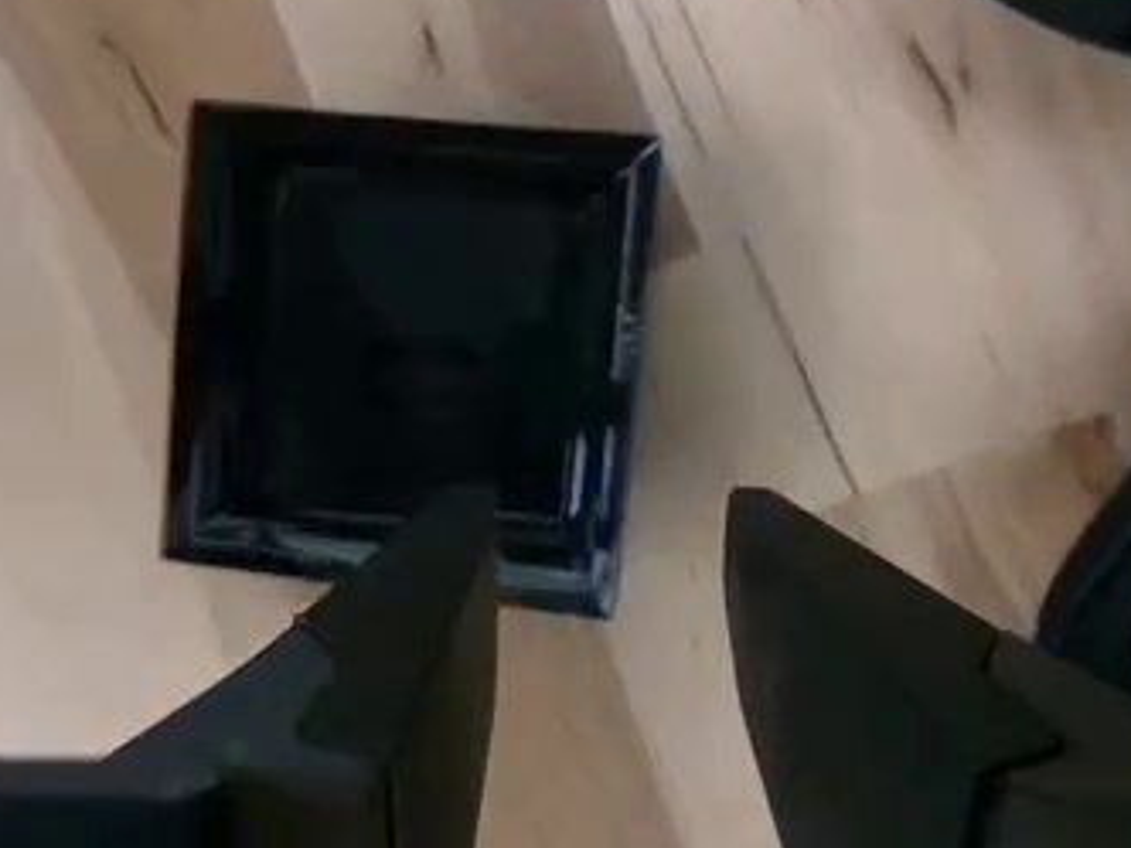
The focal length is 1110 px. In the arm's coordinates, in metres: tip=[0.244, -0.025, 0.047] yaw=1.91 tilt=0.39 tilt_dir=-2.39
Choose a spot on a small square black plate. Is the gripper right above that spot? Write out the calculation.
Small square black plate: at (410, 345)
Going straight down, the gripper lands at: (657, 489)
Error right in the picture ≈ -0.033 m
Error up in the picture ≈ 0.020 m
Picture right, in the arm's axes = (cos(yaw), sin(yaw)) = (cos(1.91), sin(1.91)) = (-0.333, 0.943)
Picture up, in the arm's axes = (-sin(yaw), cos(yaw)) = (-0.943, -0.333)
Move = error right · picture right + error up · picture up = -0.033 · (-0.333, 0.943) + 0.020 · (-0.943, -0.333) = (-0.008, -0.038) m
Goal = tip + move = (0.244, -0.025) + (-0.008, -0.038) = (0.236, -0.063) m
Distance to move = √((-0.008)² + (-0.038)²) = 0.039 m
Lined up (within 0.02 m)? 0.039 ≥ 0.02, so no
